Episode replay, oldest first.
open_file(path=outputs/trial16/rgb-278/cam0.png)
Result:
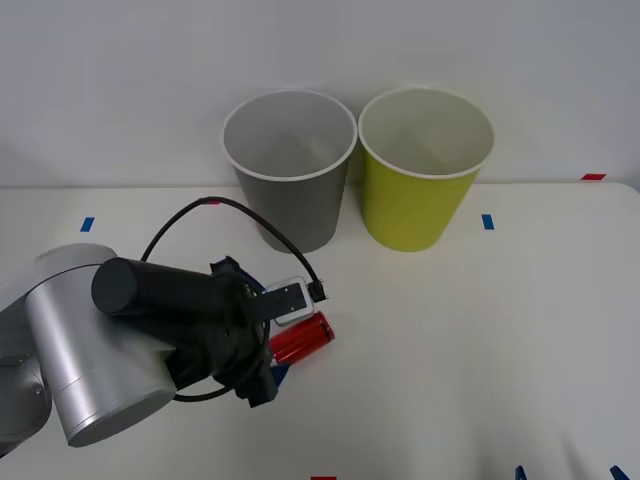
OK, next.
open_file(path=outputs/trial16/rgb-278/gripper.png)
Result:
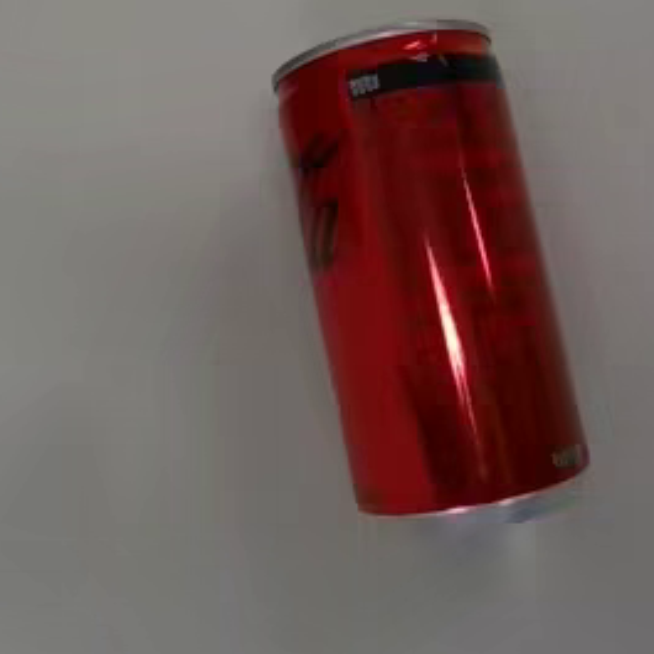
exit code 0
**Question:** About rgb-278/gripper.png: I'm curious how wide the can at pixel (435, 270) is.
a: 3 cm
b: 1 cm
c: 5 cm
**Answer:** c: 5 cm

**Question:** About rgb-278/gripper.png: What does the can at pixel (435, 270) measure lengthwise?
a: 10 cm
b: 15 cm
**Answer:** a: 10 cm

